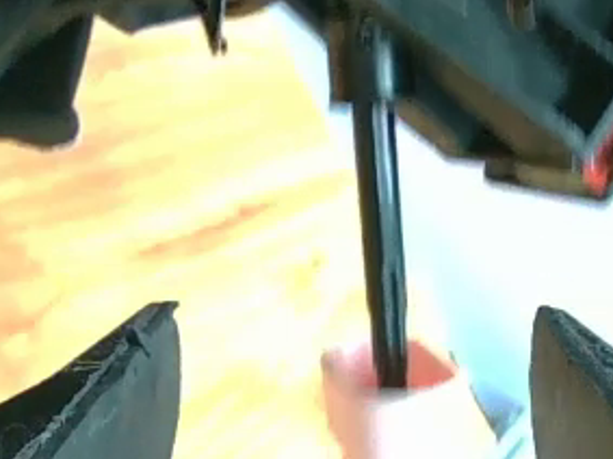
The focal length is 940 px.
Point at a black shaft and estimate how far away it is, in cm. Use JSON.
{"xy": [375, 61], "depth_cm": 20.5}
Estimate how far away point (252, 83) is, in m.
0.72
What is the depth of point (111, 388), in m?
0.10
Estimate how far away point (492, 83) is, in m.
0.20
